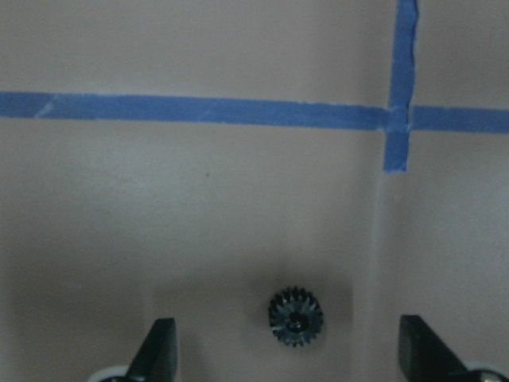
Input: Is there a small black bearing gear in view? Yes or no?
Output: Yes.
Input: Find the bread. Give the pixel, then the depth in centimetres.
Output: This photo doesn't show any bread.
